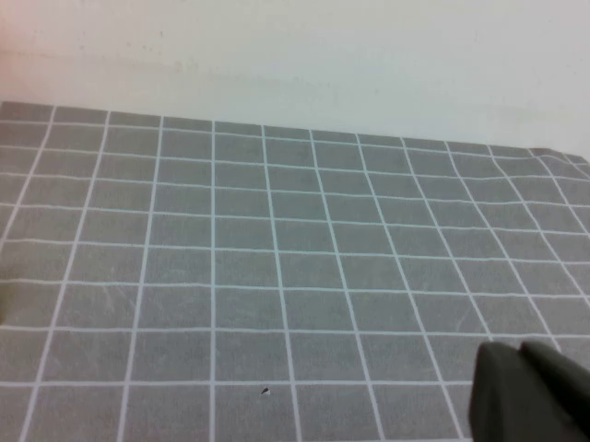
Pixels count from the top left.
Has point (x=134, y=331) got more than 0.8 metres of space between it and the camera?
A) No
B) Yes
A
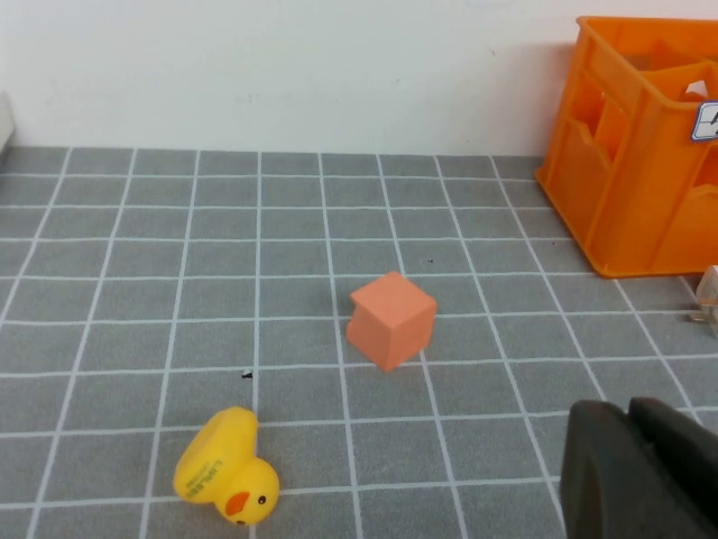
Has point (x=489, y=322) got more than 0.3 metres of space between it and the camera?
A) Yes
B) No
A
